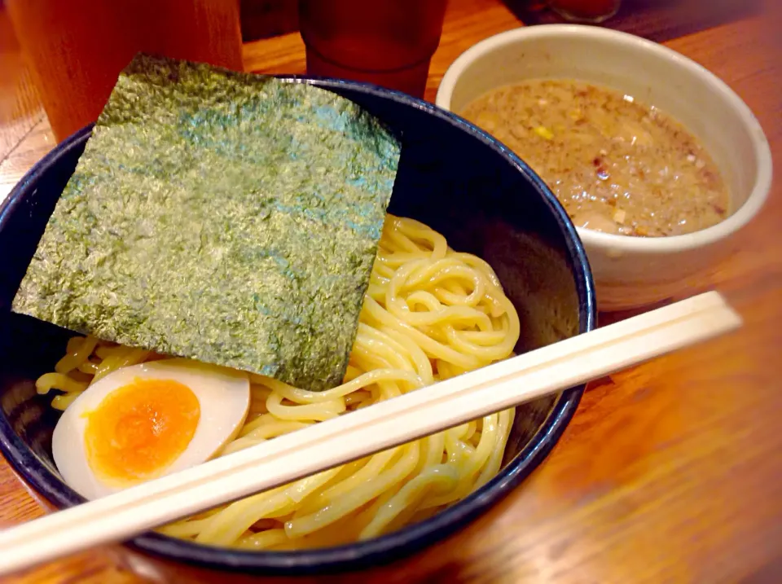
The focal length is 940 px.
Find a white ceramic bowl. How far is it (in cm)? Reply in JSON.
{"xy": [649, 85], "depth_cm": 35.9}
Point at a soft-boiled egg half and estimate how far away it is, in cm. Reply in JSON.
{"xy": [147, 423], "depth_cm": 25.4}
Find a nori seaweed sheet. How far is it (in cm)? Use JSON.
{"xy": [221, 221], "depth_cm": 26.9}
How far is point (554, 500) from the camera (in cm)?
28.5
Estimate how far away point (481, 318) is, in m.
0.287
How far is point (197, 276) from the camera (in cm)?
26.3
